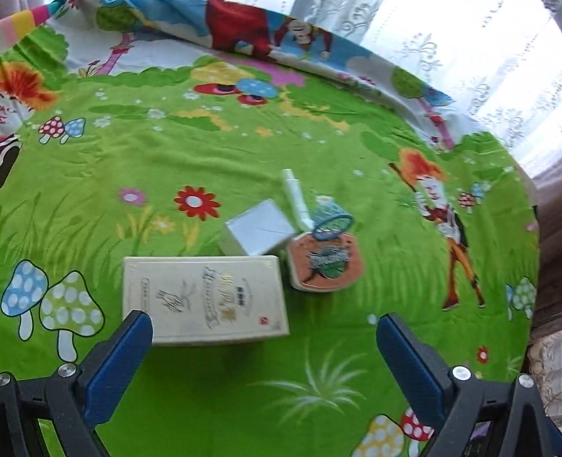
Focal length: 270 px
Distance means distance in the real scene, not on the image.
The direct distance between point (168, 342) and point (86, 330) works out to 0.083 meters.
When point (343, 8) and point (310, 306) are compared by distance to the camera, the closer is point (310, 306).
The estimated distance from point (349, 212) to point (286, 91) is 0.204 meters.
